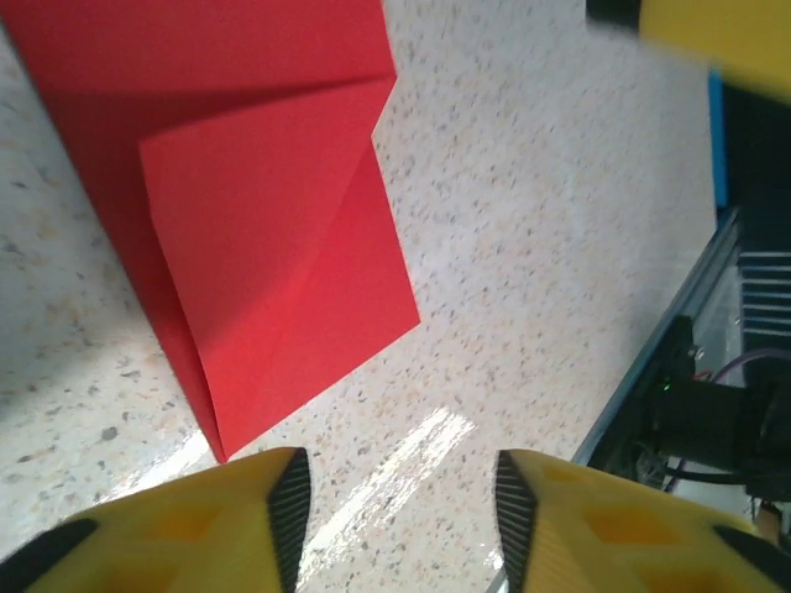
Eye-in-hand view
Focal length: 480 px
If the gripper were to line up with the red paper at (215, 120), would it shift left or right? Answer: left
How far away along the pointing direction is the red paper at (215, 120) from the gripper fingertips? Use millimeters. No need to be exact. Answer: 69 mm
Give the up/down error between the gripper's forward axis and the red paper at (215, 120), measured in the wrist camera view. Use millimeters. No need to be exact. Answer: up: 56 mm
